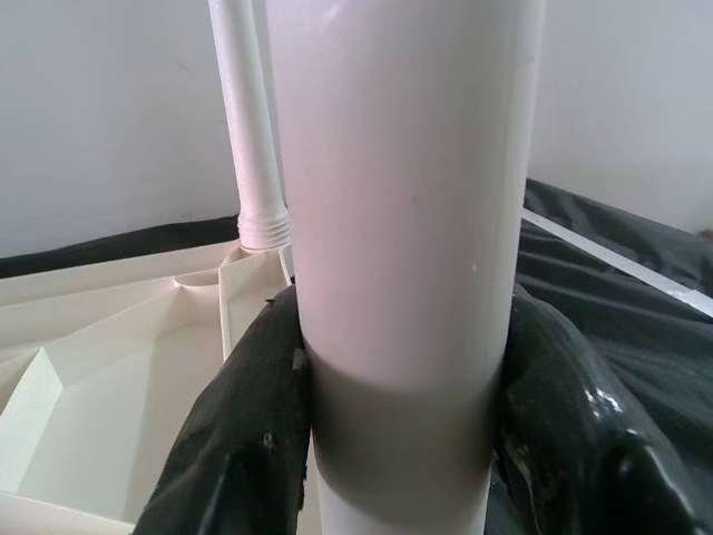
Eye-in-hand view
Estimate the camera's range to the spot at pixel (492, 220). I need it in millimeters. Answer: 61mm
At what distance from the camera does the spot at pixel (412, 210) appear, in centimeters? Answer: 5.9cm
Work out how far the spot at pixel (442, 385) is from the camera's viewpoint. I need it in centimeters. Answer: 6.5cm
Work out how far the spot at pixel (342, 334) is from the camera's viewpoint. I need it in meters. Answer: 0.066m
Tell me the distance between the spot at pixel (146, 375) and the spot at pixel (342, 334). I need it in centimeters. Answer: 31.9cm
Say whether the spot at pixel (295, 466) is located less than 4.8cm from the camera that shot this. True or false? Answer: false
